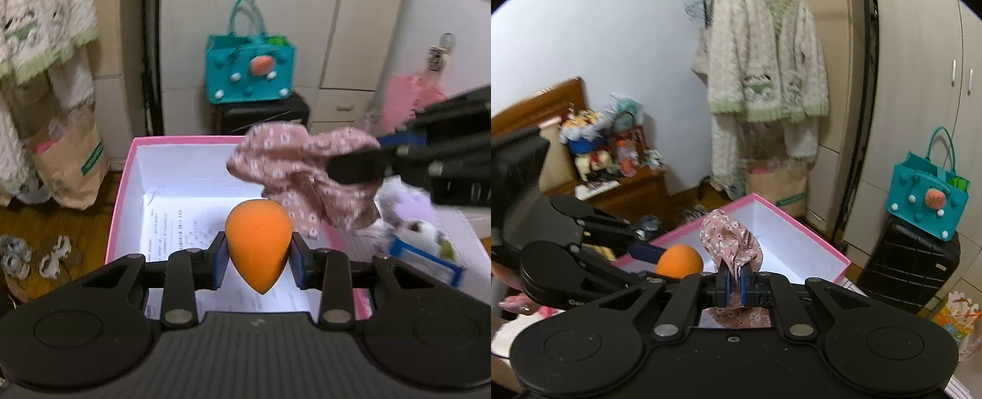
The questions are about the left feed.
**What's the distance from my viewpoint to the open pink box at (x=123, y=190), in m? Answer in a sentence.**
In camera coordinates, the open pink box at (x=123, y=190) has a depth of 0.254m.

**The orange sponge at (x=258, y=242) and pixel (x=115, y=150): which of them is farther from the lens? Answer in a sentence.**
From the camera's viewpoint, the farther of the orange sponge at (x=258, y=242) and pixel (x=115, y=150) is pixel (x=115, y=150).

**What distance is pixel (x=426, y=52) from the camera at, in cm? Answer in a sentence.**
Looking through the camera, pixel (x=426, y=52) is about 81.6cm away.

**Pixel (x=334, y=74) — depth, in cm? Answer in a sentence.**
Pixel (x=334, y=74) is at a depth of 108.0cm.

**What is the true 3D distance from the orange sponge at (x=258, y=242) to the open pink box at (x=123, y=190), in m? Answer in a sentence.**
The vector from the orange sponge at (x=258, y=242) to the open pink box at (x=123, y=190) has a length of 0.178m.

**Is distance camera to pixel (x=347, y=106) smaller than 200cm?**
yep

